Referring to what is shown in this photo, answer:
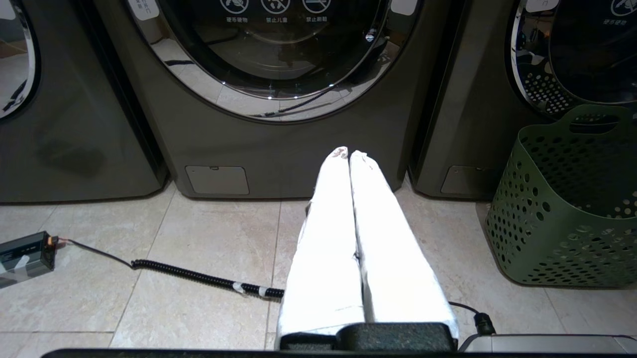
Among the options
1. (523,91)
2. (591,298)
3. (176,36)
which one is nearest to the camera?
(176,36)

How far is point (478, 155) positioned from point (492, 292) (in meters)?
0.336

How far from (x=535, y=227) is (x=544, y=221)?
35mm

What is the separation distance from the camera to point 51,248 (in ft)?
2.728

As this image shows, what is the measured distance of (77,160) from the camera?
0.839 metres

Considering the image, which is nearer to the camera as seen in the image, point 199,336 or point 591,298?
point 199,336

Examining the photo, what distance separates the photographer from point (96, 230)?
0.890m

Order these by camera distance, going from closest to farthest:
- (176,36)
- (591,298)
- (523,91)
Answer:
1. (176,36)
2. (523,91)
3. (591,298)

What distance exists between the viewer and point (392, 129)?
803mm

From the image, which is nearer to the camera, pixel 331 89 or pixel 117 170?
pixel 331 89

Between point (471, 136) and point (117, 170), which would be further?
point (117, 170)

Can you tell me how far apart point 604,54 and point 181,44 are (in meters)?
0.825

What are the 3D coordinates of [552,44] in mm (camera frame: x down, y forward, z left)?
(-261, 626, -448)

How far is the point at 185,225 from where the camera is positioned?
0.906m

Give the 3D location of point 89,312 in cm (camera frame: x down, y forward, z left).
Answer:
(30.0, 74.5, 52.5)

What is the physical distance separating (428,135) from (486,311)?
442 millimetres

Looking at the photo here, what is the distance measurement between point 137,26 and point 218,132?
263 millimetres

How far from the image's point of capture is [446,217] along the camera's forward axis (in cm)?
93.6

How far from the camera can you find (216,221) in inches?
36.08

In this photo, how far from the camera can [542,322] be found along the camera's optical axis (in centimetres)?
72.7

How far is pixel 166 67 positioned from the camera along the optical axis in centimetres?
65.6

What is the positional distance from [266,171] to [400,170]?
0.369 meters

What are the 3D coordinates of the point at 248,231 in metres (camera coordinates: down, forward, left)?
(0.137, 0.898, 0.193)
